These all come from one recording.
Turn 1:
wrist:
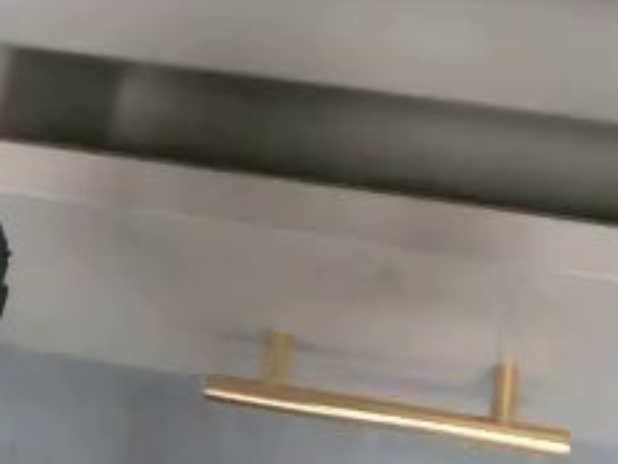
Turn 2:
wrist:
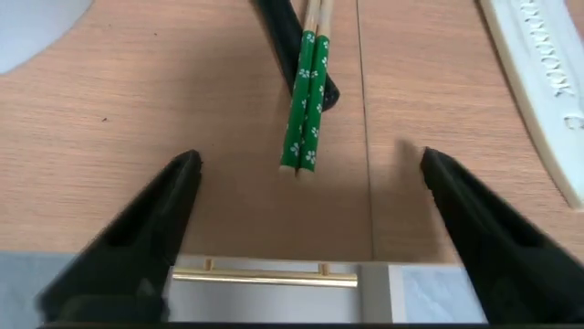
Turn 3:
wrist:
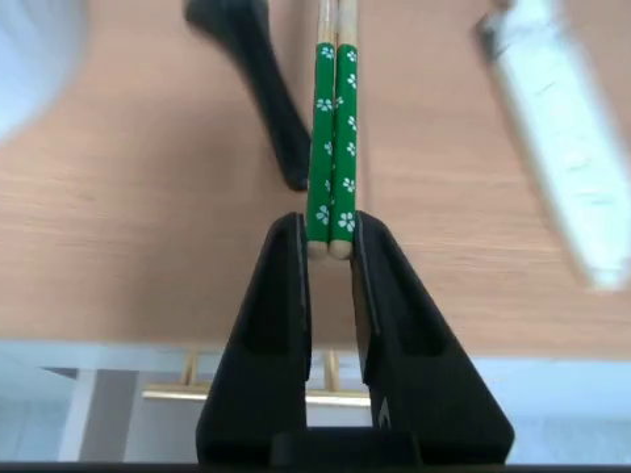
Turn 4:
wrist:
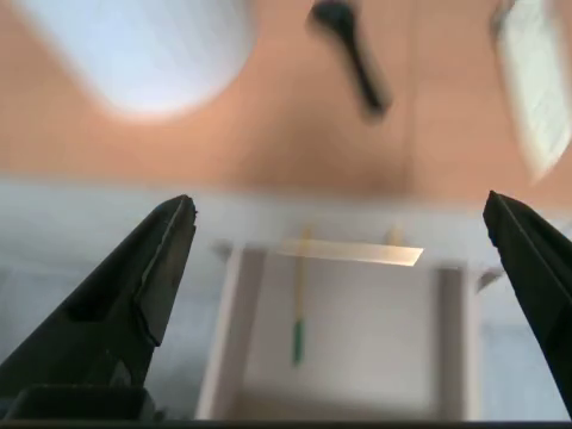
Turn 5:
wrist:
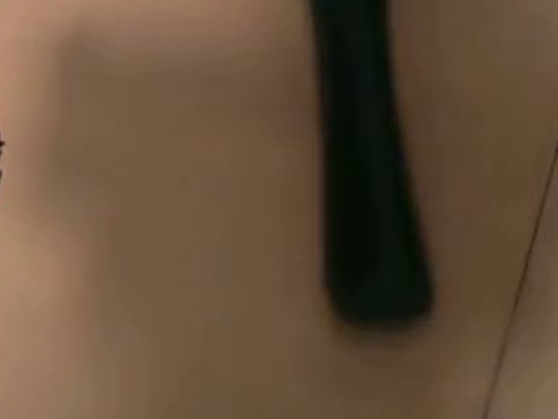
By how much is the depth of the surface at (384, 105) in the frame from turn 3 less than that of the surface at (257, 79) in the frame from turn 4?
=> 10 cm.
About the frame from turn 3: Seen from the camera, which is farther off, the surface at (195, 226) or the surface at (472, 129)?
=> The surface at (472, 129).
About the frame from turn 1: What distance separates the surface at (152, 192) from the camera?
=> 27 cm.
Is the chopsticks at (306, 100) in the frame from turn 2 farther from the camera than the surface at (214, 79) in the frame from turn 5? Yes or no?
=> No.
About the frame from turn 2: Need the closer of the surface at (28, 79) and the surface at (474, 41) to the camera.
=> The surface at (28, 79).
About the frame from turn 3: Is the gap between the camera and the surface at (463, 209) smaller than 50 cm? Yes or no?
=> Yes.
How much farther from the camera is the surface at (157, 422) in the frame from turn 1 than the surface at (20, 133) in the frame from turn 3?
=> 54 cm.
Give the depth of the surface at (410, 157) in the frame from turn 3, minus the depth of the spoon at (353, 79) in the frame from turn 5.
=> 7 cm.
